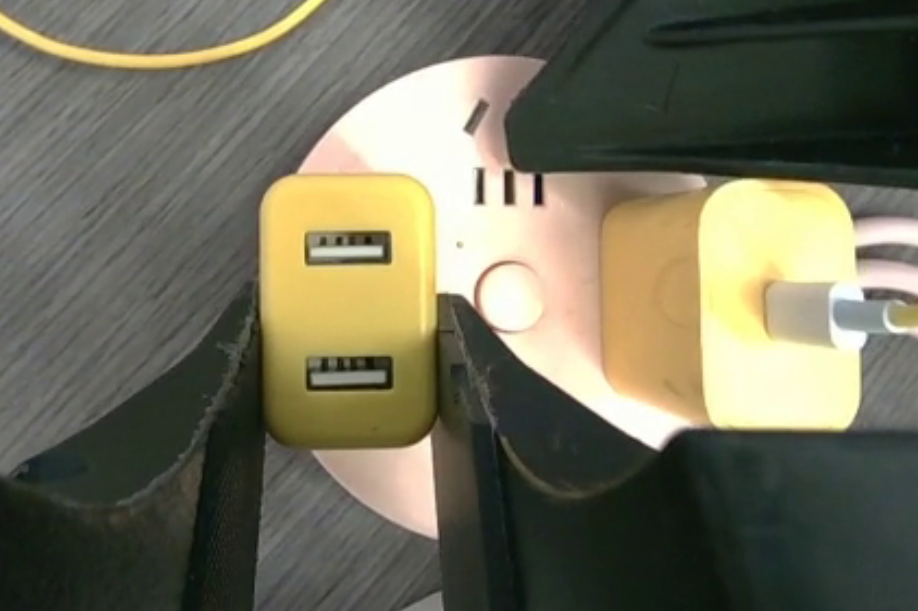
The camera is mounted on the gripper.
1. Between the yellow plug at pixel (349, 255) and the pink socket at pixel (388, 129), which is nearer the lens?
It looks like the yellow plug is nearer.
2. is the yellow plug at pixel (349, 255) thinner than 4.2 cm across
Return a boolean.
true
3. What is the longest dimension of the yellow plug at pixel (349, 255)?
around 4.1 cm
